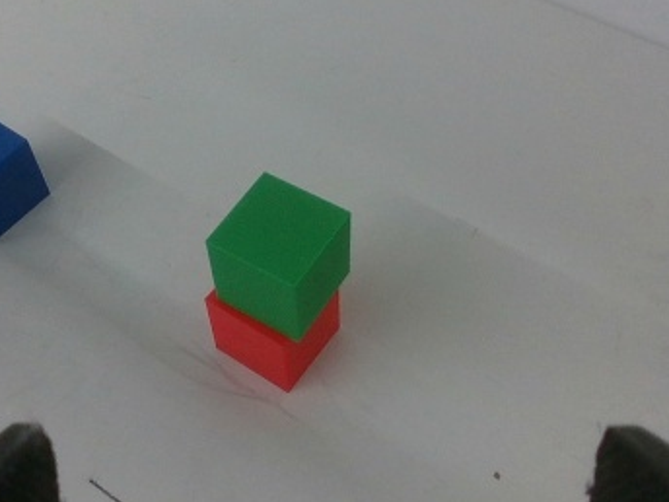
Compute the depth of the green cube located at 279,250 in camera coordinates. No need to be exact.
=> 40 centimeters
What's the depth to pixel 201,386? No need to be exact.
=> 48 centimeters
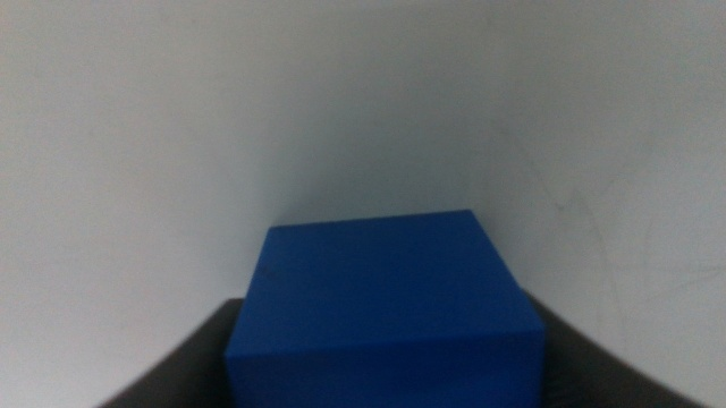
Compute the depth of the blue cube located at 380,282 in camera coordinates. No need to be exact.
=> 10 centimeters
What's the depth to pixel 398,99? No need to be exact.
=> 12 centimeters
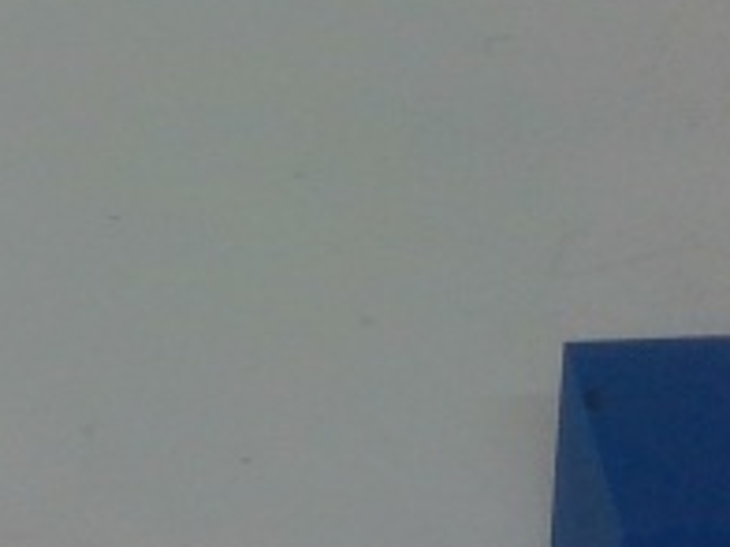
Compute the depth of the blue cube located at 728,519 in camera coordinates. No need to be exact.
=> 28 centimeters
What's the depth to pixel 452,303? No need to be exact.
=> 42 centimeters
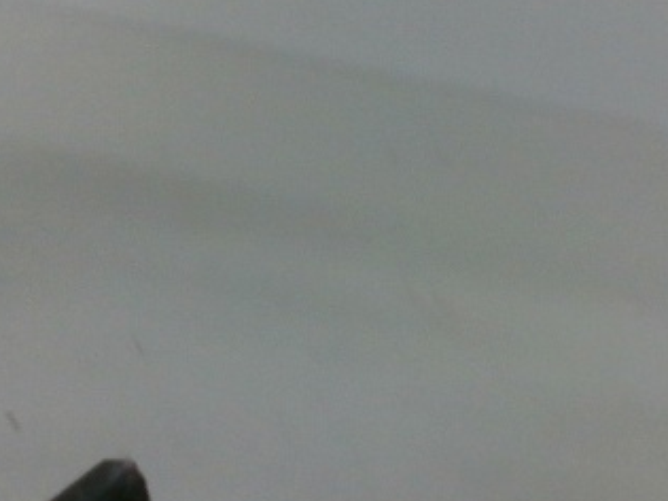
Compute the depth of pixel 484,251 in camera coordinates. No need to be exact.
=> 48 centimeters
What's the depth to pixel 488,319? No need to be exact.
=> 44 centimeters
